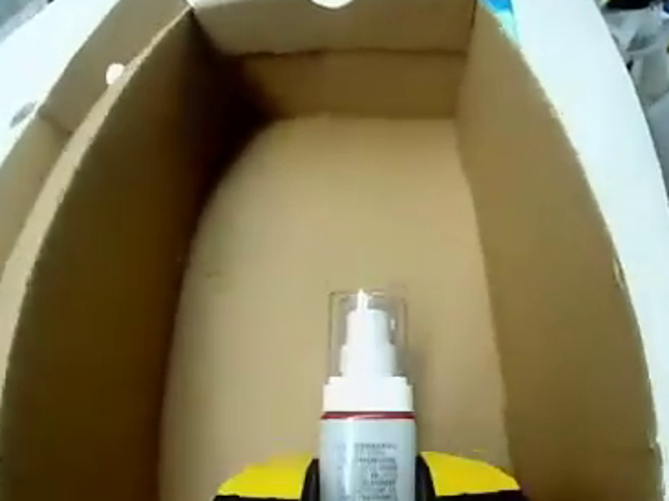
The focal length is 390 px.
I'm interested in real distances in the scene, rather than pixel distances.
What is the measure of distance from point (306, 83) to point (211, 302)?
0.443 feet

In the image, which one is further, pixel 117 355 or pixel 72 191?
pixel 117 355

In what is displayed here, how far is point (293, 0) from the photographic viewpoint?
0.168 metres

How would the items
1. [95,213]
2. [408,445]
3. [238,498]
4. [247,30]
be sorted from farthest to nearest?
[247,30] > [95,213] > [408,445] > [238,498]

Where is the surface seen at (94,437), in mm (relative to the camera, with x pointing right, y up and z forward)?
(-86, -62, 104)

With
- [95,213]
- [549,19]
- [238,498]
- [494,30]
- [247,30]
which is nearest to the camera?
[238,498]

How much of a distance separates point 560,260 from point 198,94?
0.624ft

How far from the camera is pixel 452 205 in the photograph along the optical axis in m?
0.199

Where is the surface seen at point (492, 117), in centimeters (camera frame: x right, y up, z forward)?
(7.0, 6.2, 15.8)

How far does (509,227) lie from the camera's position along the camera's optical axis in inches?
5.70

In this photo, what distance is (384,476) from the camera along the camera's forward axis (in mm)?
91

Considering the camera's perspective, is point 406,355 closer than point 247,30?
Yes

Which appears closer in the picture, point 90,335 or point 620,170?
point 90,335

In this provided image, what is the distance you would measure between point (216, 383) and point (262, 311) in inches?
1.50

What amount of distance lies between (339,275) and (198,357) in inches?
2.94

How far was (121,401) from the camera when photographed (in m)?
0.124

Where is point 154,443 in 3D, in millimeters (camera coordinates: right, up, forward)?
(-80, -80, 138)

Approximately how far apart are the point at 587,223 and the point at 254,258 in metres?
0.145

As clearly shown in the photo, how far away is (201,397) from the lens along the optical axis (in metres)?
0.150

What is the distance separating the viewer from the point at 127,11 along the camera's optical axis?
0.172 meters

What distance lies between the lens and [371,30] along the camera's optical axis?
0.182 meters

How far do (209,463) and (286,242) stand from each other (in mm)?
109

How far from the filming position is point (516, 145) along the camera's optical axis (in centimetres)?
13.4
